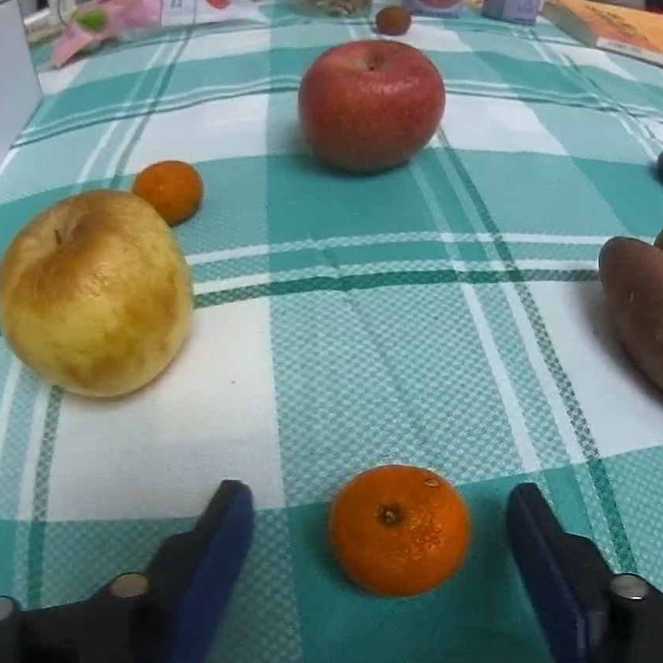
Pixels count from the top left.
Does the small orange near x=399, y=526 fit in 14 mm of space side to side? True or false? -> false
What's the camera's distance to the red apple near x=369, y=99? Use a full sentence. -> The red apple near x=369, y=99 lies at roughly 180 mm from the camera.
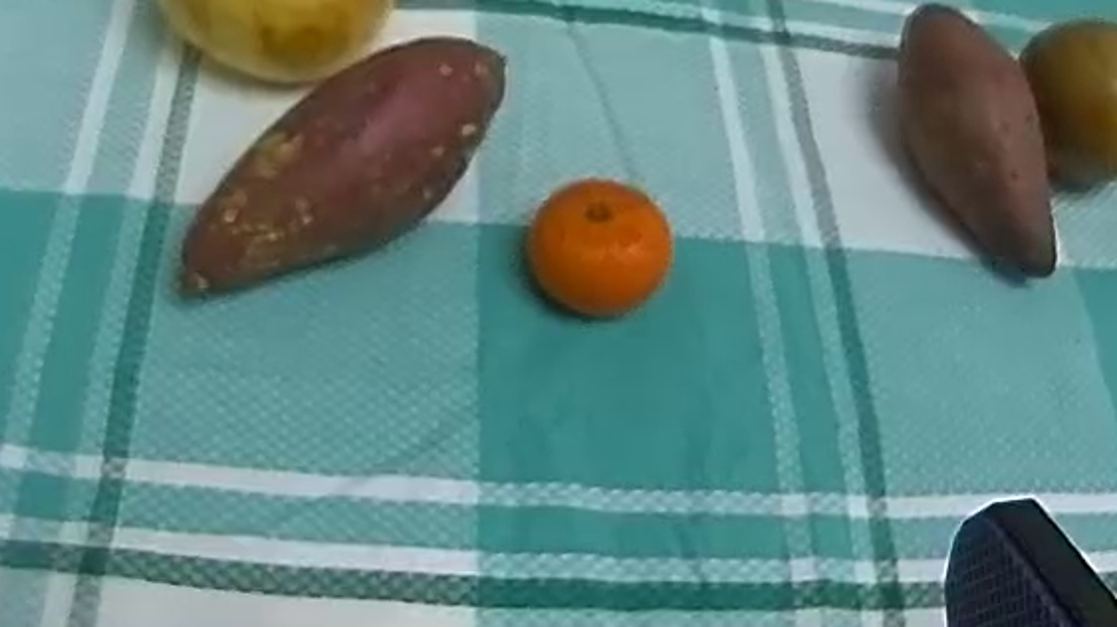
Does the smaller tangerine near x=602, y=243 fit in 15 mm of space side to side? True or false? -> false
What's the camera's distance to the brownish round fruit near x=1098, y=82? Use a full sentence. -> The brownish round fruit near x=1098, y=82 lies at roughly 311 mm from the camera.
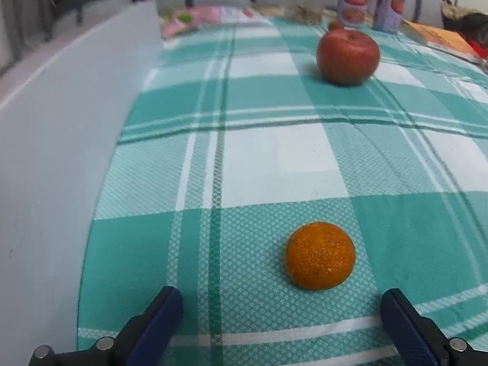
What's the camera's distance to the small orange near x=320, y=257? Use a full sentence. -> The small orange near x=320, y=257 lies at roughly 105 mm from the camera.
